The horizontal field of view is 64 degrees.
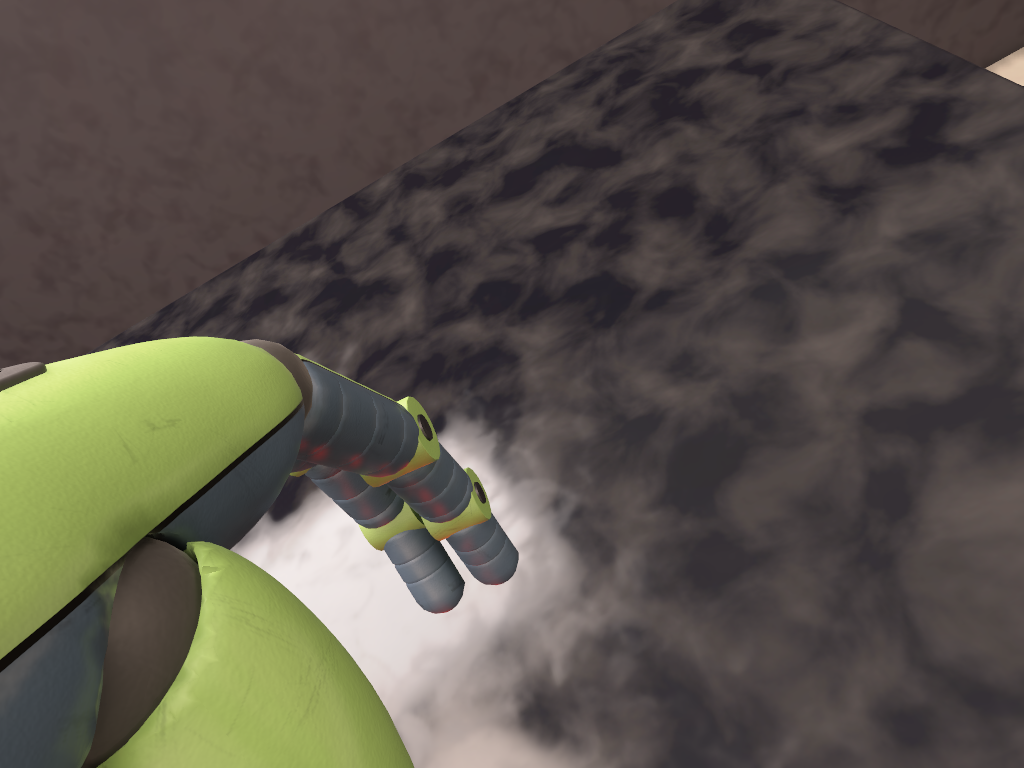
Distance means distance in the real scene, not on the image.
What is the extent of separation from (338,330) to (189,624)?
0.576 metres

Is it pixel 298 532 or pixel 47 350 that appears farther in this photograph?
pixel 47 350

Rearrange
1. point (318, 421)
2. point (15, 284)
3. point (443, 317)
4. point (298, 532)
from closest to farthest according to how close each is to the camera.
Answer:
point (318, 421) → point (298, 532) → point (443, 317) → point (15, 284)

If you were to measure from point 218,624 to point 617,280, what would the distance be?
0.463 meters

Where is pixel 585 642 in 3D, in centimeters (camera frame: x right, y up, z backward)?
(3.2, -11.3, -36.2)

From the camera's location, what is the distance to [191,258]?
1567 millimetres

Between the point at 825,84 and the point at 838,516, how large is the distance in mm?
343

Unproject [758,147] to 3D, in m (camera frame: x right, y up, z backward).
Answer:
(0.163, 0.157, -0.546)

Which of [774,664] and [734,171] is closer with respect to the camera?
[774,664]

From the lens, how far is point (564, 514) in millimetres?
415

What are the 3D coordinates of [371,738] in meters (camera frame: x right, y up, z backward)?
(-0.014, -0.036, -0.084)

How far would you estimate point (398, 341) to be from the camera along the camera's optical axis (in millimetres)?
589

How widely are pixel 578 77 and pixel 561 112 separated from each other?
0.054 meters

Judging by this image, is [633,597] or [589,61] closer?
[633,597]

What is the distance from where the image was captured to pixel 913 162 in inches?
18.46

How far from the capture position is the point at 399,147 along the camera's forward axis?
5.005ft

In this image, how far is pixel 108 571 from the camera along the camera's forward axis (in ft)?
0.233

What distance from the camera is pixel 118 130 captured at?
140.1 centimetres

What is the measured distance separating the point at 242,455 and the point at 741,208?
0.464 metres

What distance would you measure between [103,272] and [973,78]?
58.25 inches

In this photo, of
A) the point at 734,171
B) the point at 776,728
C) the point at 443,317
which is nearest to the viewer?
the point at 776,728

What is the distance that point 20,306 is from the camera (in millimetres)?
1550

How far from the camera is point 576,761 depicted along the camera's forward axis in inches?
12.92
